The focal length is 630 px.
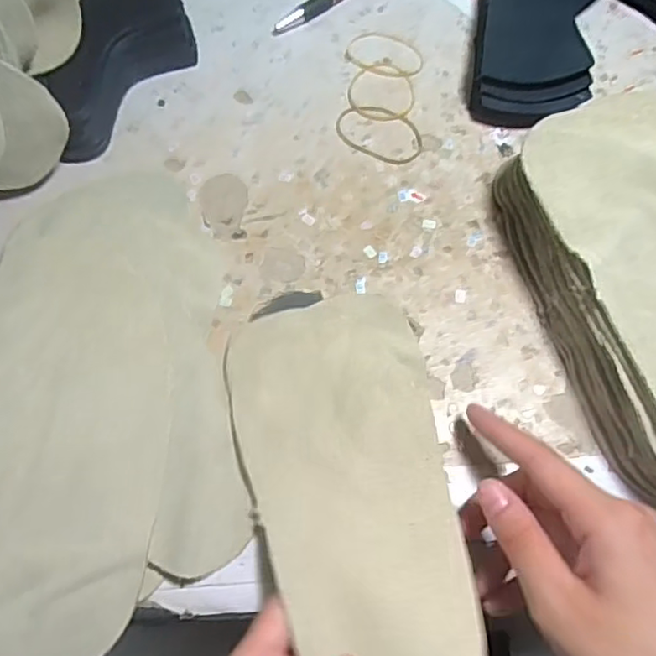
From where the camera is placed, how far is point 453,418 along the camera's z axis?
0.324 metres

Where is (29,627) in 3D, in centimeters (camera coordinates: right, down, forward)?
(-13.2, 13.3, 27.9)

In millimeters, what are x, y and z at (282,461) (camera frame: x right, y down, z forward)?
(-22, 65, 307)

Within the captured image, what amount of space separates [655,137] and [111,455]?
12.59 inches

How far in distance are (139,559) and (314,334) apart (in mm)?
137

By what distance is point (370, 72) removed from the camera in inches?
15.94

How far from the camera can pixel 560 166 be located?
0.325 m

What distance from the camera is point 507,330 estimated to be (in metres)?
0.342

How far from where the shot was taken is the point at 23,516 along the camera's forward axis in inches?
11.31

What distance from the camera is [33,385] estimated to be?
1.004ft

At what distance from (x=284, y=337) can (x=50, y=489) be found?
13.3 cm

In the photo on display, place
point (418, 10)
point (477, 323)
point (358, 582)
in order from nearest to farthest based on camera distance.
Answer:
point (358, 582), point (477, 323), point (418, 10)

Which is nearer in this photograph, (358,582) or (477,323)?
(358,582)

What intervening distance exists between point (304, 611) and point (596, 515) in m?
0.127

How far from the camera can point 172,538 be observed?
0.962 ft

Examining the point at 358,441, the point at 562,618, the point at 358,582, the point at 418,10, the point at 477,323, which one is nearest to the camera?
the point at 562,618

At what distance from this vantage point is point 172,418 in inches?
12.12

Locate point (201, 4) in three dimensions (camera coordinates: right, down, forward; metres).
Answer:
(-0.086, -0.220, 0.428)

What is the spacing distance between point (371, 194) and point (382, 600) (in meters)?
0.223

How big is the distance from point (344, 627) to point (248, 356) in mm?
138

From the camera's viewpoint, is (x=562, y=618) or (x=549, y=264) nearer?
(x=562, y=618)

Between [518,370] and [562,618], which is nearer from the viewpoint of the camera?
[562,618]

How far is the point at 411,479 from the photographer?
0.302m
